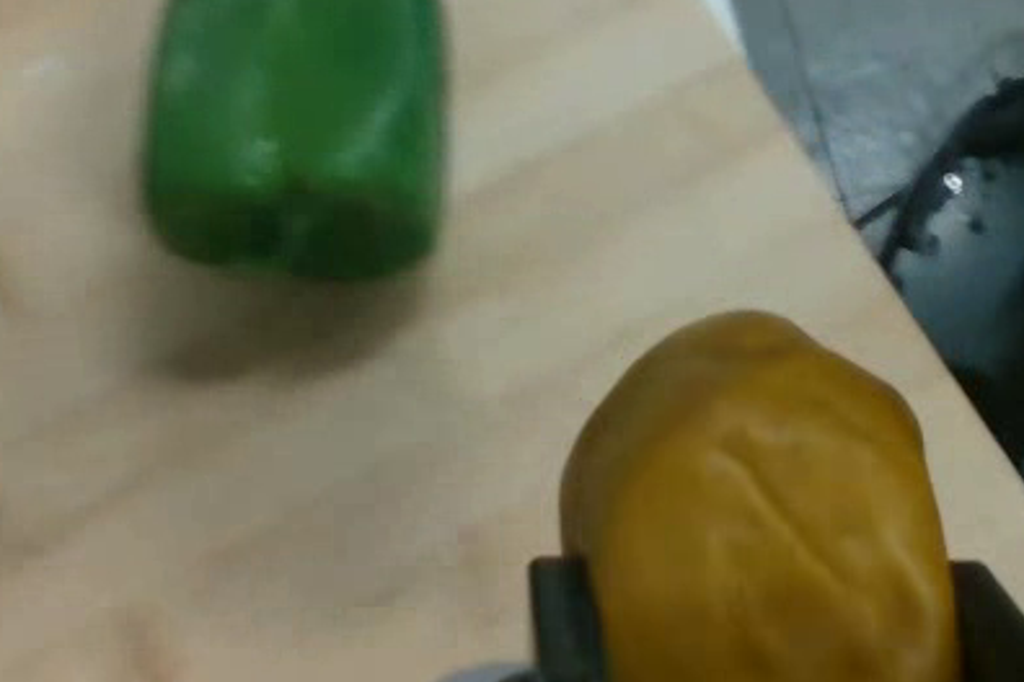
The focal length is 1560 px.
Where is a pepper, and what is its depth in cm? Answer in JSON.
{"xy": [296, 138], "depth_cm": 33.0}
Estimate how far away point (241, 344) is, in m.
0.384
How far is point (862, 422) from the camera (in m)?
0.179
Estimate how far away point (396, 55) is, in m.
0.342
